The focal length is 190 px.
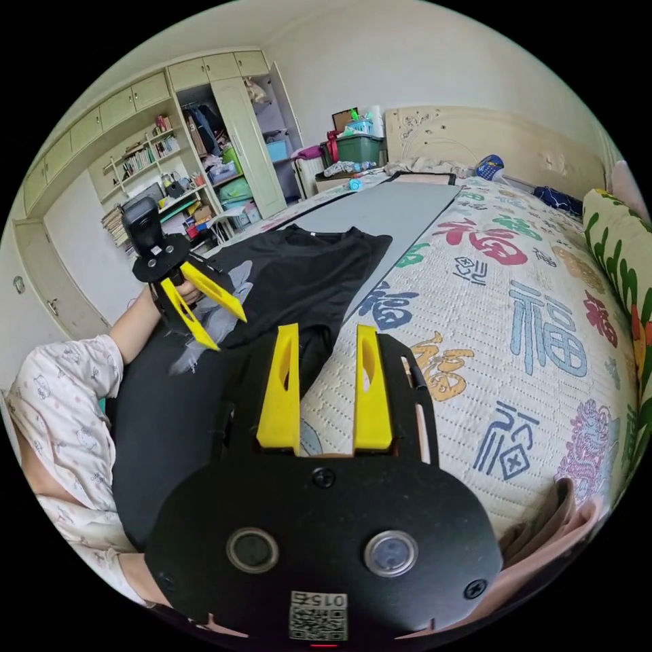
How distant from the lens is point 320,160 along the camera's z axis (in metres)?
2.096

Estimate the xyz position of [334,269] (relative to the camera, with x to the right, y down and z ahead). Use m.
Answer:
(0.024, -0.124, 0.379)

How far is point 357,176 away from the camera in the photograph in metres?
1.495

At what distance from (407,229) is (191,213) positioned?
3459 mm

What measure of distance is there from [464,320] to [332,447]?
26.1 cm

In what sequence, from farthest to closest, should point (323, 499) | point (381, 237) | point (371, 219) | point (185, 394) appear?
point (371, 219) → point (381, 237) → point (185, 394) → point (323, 499)

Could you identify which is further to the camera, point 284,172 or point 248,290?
point 284,172

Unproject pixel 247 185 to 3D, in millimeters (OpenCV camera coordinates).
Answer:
(-1229, -2370, 2444)

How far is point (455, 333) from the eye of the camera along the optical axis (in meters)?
0.239

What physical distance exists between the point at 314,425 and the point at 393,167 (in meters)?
2.171

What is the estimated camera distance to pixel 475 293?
280 mm

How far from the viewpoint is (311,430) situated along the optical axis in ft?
0.710

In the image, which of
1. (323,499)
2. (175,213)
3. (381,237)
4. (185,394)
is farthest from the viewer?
(175,213)

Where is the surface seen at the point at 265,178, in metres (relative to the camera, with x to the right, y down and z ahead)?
(-0.964, -2.530, 2.519)

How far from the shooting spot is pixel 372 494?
0.130ft

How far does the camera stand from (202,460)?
20.0 cm

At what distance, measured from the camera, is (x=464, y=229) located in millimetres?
424

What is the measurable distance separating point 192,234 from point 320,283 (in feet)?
11.167

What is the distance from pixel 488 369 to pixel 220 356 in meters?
0.418

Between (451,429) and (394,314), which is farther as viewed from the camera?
(394,314)

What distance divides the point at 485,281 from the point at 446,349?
20.5cm

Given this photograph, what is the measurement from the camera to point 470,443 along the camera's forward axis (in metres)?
0.150

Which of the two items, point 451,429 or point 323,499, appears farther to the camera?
point 451,429
